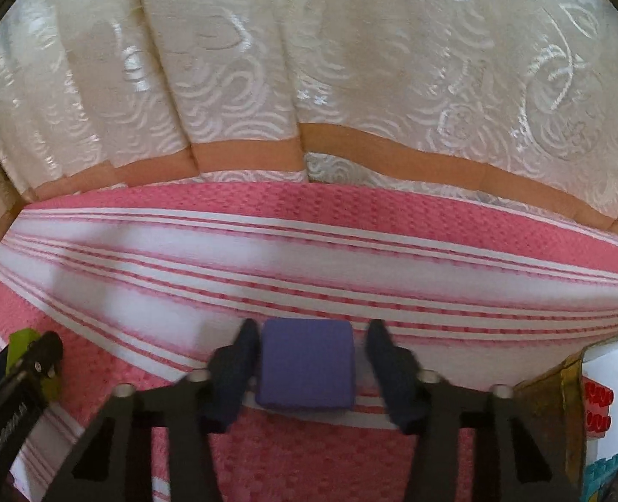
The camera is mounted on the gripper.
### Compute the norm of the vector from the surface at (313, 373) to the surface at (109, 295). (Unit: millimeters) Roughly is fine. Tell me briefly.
Just about 146 mm.

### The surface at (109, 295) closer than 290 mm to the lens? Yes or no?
Yes

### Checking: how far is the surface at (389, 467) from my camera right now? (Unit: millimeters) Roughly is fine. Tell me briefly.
81 mm, roughly.

